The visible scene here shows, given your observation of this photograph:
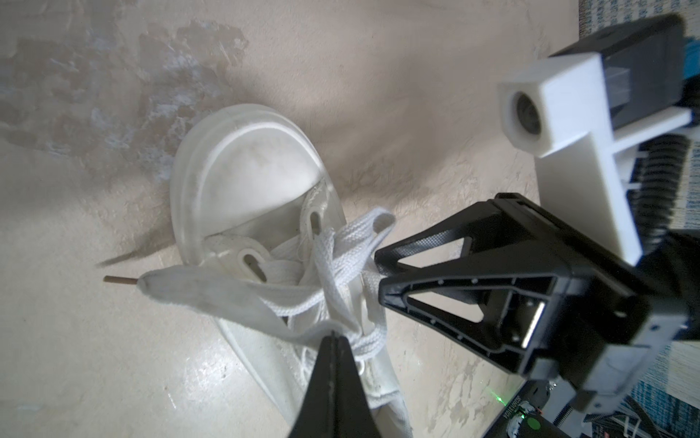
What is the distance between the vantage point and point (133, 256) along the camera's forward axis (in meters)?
0.143

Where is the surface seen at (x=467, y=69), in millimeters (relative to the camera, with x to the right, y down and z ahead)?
(136, -137, 252)

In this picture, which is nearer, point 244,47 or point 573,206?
point 573,206

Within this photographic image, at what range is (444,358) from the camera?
296 millimetres

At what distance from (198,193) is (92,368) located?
0.403 ft

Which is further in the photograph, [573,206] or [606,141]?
[573,206]

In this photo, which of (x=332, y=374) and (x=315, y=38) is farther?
(x=315, y=38)

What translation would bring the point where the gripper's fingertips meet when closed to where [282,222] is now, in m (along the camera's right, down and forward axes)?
(-0.027, -0.046, 0.034)

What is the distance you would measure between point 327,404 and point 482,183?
29.6cm

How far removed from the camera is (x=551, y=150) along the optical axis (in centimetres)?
9.9

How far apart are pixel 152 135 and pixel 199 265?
78mm

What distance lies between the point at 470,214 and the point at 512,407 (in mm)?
419

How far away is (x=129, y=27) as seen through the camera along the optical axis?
0.428 ft

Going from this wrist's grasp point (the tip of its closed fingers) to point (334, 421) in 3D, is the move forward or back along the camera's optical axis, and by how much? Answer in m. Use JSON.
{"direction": "back", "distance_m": 0.035}

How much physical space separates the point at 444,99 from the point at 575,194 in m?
0.161

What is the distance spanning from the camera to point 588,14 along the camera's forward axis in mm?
378

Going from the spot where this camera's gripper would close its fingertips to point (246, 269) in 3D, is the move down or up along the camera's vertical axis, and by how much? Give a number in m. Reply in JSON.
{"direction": "up", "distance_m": 0.023}

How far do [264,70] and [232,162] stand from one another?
8.2 centimetres

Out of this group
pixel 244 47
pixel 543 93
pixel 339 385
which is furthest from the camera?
pixel 244 47

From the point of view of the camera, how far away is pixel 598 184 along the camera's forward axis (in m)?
0.099

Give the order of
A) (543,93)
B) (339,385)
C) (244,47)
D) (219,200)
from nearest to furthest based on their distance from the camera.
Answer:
(339,385) → (543,93) → (219,200) → (244,47)

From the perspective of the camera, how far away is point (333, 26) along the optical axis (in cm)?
18.2

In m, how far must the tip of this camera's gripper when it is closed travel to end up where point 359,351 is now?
0.042

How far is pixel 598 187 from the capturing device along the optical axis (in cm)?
10.0

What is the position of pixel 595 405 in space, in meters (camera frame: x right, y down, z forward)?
(0.116, 0.080, 0.109)

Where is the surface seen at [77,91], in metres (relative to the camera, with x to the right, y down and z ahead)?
(-0.132, -0.057, 0.124)

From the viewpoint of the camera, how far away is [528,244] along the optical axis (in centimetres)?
11.9
